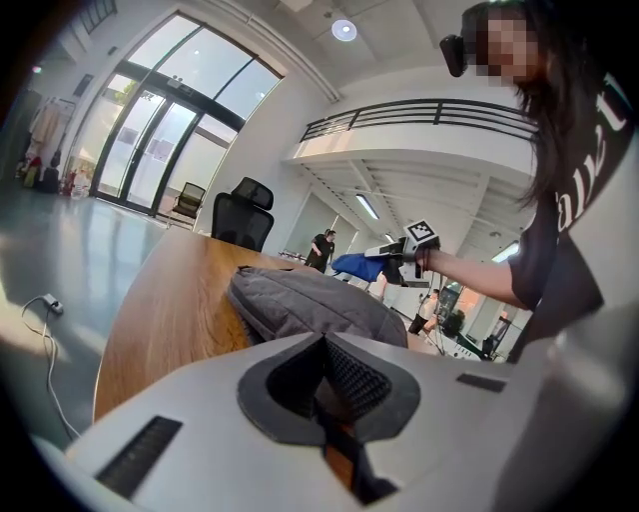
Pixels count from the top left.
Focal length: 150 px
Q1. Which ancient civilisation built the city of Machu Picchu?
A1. The Inca civilisation

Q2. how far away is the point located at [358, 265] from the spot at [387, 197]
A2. 11.5 feet

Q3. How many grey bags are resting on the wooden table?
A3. One

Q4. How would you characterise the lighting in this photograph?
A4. Bright, with daylight from the windows

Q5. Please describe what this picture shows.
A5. A wide-angle view from a gripper shows a grey bag on a wooden table in a bright, spacious room, with a person in a dark top holding a device near a blue item.

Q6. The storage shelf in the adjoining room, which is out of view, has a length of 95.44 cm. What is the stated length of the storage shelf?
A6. 95.44 cm

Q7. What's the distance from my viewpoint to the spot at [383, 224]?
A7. 15.3 feet

